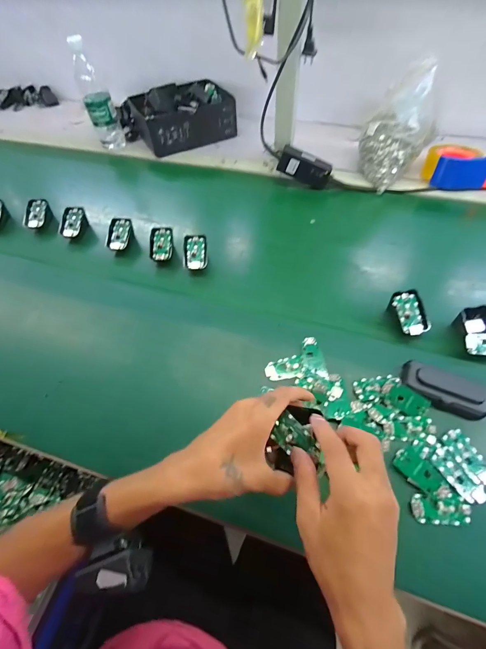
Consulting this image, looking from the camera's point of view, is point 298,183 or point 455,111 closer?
point 298,183

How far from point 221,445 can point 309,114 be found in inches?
42.48

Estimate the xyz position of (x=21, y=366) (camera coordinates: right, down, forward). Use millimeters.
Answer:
(-365, 69, 504)

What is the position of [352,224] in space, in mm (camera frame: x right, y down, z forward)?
(278, -255, 780)

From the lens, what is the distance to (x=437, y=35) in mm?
1153

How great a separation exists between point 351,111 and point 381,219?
449mm

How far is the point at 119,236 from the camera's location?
608 millimetres

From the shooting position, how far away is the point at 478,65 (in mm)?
1136

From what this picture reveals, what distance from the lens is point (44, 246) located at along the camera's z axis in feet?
2.174

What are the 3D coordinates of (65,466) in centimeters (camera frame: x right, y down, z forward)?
(-29.4, 23.4, 50.7)

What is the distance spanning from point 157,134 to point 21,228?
38.8 cm

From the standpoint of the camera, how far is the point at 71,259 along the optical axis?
2.090ft

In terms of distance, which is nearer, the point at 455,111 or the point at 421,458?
the point at 421,458

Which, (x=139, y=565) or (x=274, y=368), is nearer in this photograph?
(x=139, y=565)

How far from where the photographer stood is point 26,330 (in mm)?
537

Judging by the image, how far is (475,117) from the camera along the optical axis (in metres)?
1.219

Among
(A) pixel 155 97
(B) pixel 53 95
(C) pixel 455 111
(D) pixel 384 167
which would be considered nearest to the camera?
(D) pixel 384 167

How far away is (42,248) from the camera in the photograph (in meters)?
0.659

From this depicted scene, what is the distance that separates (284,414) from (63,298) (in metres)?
0.488

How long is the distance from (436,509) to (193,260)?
503 mm

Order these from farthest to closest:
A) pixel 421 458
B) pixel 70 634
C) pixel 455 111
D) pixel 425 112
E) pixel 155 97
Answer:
1. pixel 455 111
2. pixel 155 97
3. pixel 425 112
4. pixel 70 634
5. pixel 421 458

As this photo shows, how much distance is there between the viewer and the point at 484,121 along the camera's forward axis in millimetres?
1207

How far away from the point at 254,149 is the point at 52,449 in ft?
2.629
